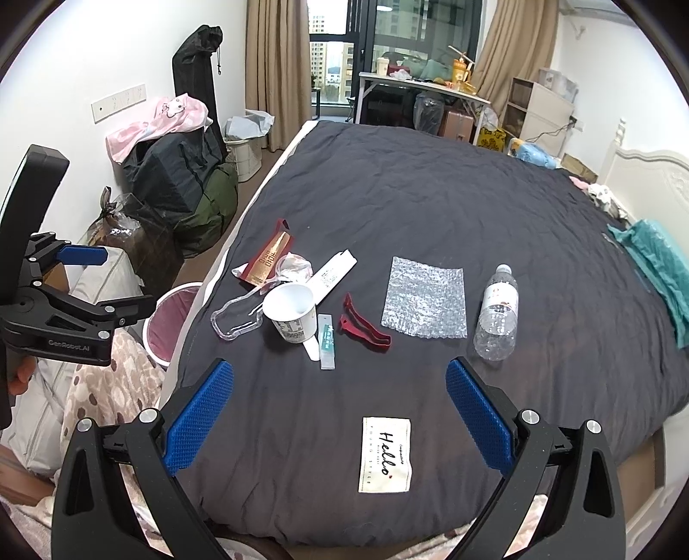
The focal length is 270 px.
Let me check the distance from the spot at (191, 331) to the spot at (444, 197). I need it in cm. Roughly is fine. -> Approximately 67cm
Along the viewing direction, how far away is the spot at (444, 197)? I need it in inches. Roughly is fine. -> Approximately 26in
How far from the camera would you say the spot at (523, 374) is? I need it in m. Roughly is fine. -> Approximately 0.32m
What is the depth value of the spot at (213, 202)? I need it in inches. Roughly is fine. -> Approximately 42in
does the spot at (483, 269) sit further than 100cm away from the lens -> No
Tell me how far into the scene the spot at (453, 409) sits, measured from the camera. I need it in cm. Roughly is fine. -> Approximately 29cm
